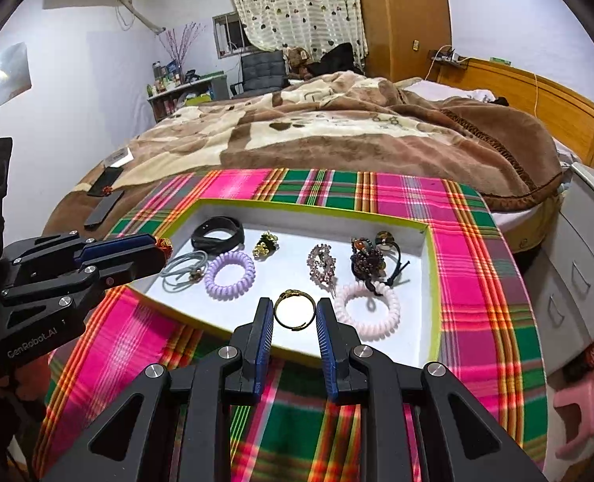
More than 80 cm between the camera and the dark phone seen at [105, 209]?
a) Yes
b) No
b)
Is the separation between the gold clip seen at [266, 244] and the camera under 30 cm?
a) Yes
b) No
a)
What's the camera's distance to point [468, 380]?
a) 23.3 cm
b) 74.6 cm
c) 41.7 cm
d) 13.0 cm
d)
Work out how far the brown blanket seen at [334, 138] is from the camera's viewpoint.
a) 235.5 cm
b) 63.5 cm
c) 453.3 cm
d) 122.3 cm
b)
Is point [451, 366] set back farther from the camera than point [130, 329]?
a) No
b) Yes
a)
